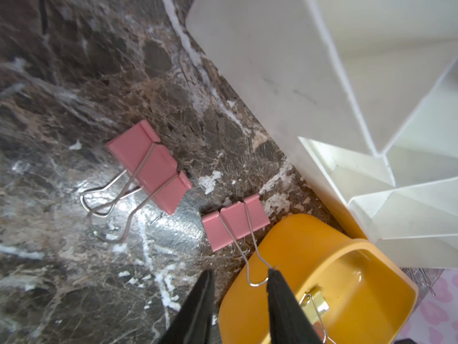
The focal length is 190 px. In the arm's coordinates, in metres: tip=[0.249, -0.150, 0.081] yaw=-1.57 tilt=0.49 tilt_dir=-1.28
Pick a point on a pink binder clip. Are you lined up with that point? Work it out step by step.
Pink binder clip: at (137, 148)
Where the gripper would land: (203, 215)
Offset right in the picture ≈ -0.037 m
Offset up in the picture ≈ 0.055 m
Picture right, in the arm's axes = (cos(yaw), sin(yaw)) = (cos(-1.57), sin(-1.57)) = (0.001, -1.000)
Picture up, in the arm's axes = (-sin(yaw), cos(yaw)) = (1.000, 0.001)
Move = offset right * picture right + offset up * picture up = -0.037 * (0.001, -1.000) + 0.055 * (1.000, 0.001) = (0.055, 0.037) m
Goal = tip + move = (0.249, -0.150) + (0.055, 0.037) = (0.304, -0.113) m
Distance to move = sqrt(0.055^2 + 0.037^2) = 0.066 m
Lined up (within 0.02 m)? 0.066 >= 0.02, so no
